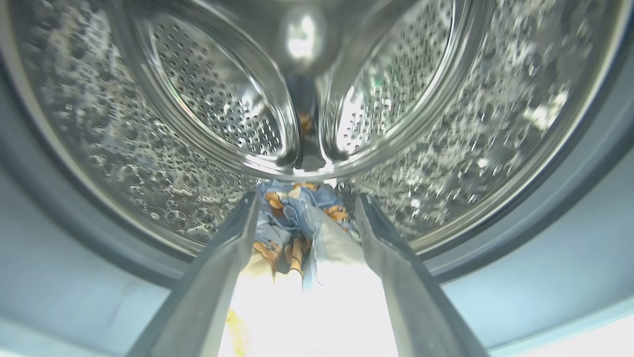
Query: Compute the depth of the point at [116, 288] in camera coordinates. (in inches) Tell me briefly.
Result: The distance from the camera to the point at [116, 288] is 6.1 in.
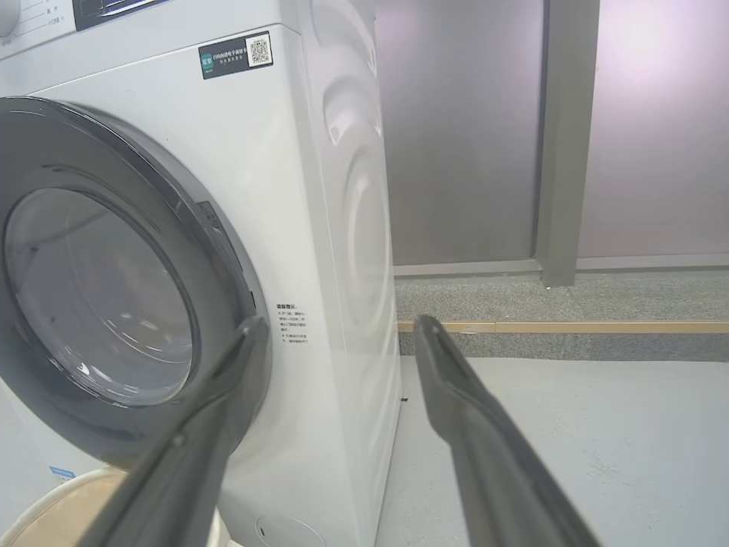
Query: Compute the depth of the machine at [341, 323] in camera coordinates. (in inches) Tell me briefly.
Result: The distance from the camera to the machine at [341, 323] is 17.4 in.
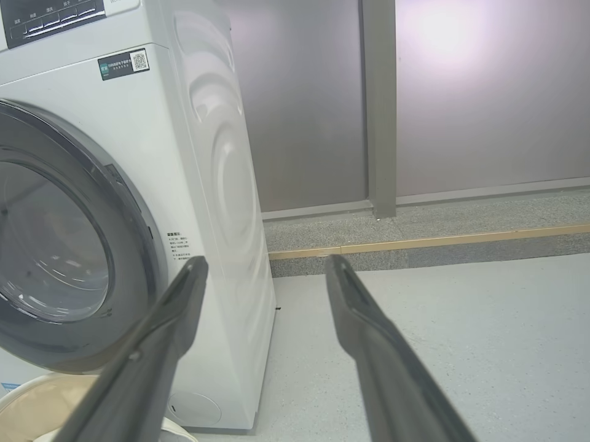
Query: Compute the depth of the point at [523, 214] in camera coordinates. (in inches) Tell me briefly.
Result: The distance from the camera to the point at [523, 214] is 48.1 in.
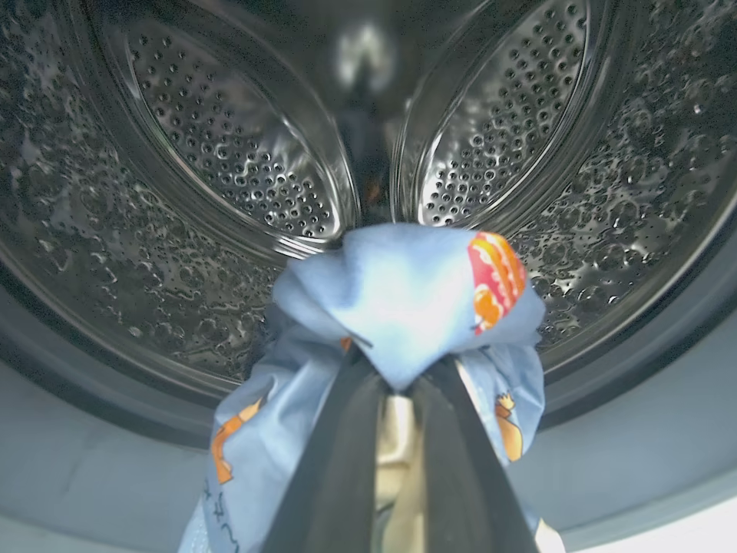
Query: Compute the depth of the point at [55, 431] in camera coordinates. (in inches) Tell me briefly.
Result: The distance from the camera to the point at [55, 431] is 6.7 in.
